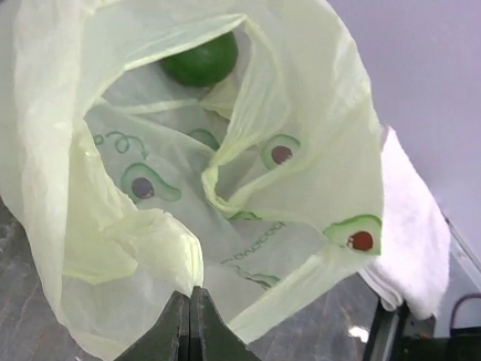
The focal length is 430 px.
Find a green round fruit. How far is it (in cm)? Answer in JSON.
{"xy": [205, 64], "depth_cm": 42.1}
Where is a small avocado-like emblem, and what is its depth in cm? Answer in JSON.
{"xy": [140, 181], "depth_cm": 39.8}
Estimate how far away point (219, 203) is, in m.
0.41
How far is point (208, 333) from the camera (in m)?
0.10
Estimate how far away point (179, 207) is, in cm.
40.9
